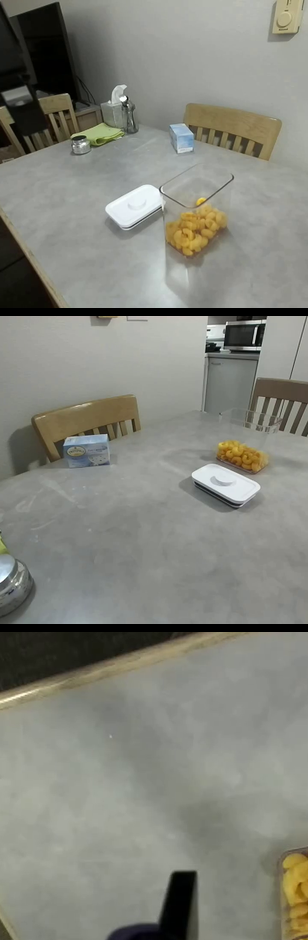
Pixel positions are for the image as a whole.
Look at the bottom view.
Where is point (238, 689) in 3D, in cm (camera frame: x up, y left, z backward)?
(9.0, -7.9, -51.2)

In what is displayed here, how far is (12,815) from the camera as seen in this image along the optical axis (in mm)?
604

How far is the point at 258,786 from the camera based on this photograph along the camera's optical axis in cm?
54.7

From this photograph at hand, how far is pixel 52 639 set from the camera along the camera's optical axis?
1383mm

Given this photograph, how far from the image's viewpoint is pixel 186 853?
588 millimetres

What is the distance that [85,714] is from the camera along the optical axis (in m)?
0.55

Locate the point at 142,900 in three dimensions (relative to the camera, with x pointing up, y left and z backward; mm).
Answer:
(-129, 13, -621)

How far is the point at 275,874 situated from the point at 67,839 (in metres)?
0.23

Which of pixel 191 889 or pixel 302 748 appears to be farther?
pixel 302 748

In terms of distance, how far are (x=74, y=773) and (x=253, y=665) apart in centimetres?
20.8

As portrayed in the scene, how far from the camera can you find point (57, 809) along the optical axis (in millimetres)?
593

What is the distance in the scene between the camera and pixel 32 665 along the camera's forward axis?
1417 millimetres

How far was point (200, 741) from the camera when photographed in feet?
1.77

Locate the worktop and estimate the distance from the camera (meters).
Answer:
(144, 782), 0.565 meters

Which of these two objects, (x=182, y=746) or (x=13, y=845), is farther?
(x=13, y=845)

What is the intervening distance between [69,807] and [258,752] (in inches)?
8.07

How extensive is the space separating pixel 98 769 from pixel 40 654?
911mm
